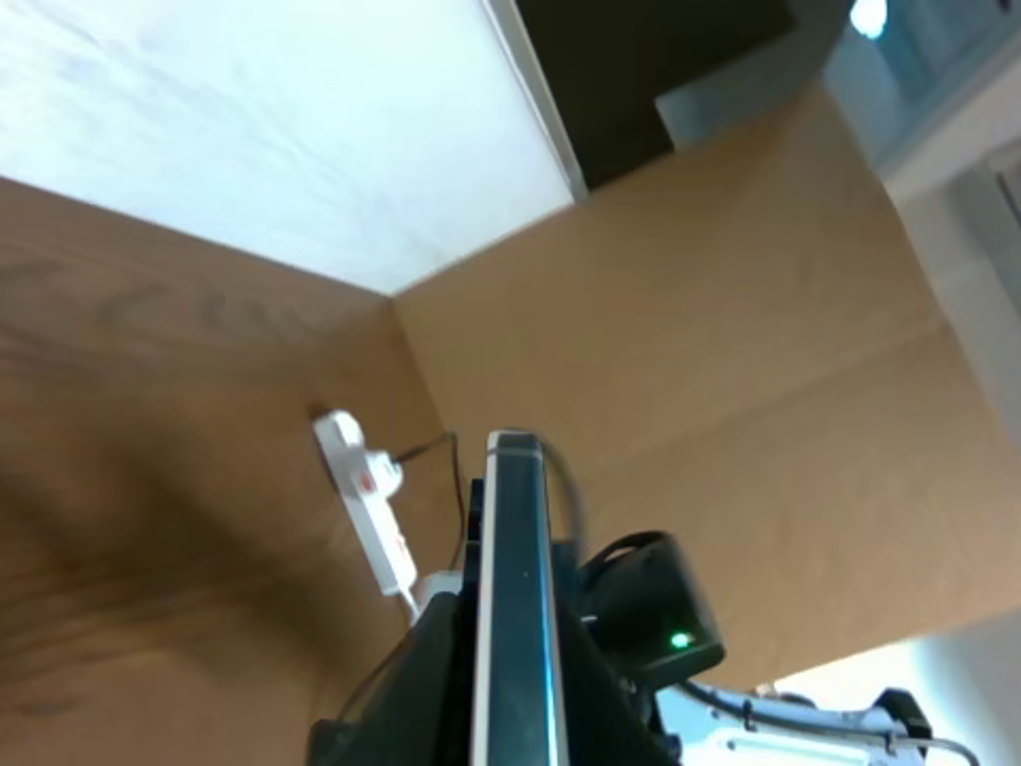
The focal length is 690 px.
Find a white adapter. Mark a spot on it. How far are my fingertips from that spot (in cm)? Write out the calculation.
Where the fingertips would meet: at (496, 628), depth ≈ 9.5 cm
White adapter: at (366, 475), depth ≈ 72.5 cm
Forward = object depth − fingertip depth = 72.5 − 9.5 = 63.0 cm
Right of the fingertips ≈ -14.2 cm
Down from the fingertips ≈ 6.3 cm
Straight-line distance = √(forward² + right² + down²) = √(63.0² + (-14.2)² + 6.3²) = 64.9 cm
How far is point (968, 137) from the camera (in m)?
2.356
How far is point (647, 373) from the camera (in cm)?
108.4
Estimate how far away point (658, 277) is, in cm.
107.8
